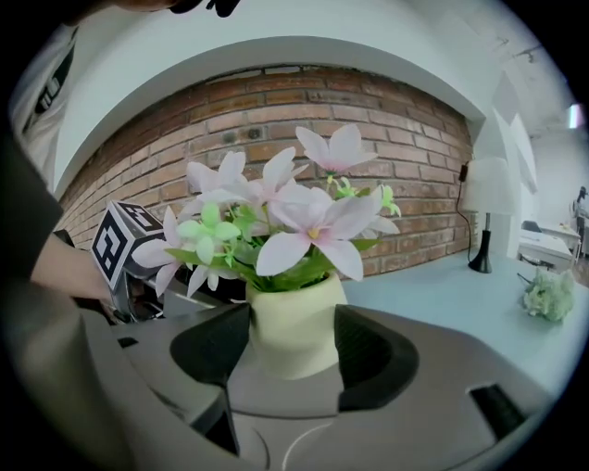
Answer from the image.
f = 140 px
(1) Under 200 mm from the camera, the surface at (x=297, y=147)?
A) No
B) Yes
Solution: A
(2) What's the straight distance from the surface at (x=282, y=127) over to the surface at (x=407, y=139)?
A) 242 mm
B) 402 mm
C) 667 mm
Solution: B
(3) The surface at (x=187, y=121) from the surface at (x=299, y=125), distance?
A) 960 mm
B) 576 mm
C) 345 mm
Solution: C
(4) How far is it from the surface at (x=383, y=167) over to the surface at (x=297, y=147)?
A) 159 mm
B) 100 mm
C) 405 mm
D) 254 mm
Solution: D
(5) What depth does the camera see the surface at (x=383, y=167) at?
A) 342 mm
B) 671 mm
Solution: A
(6) Depth to the surface at (x=299, y=125), please.
A) 675 mm
B) 1448 mm
C) 315 mm
D) 147 mm
Solution: C
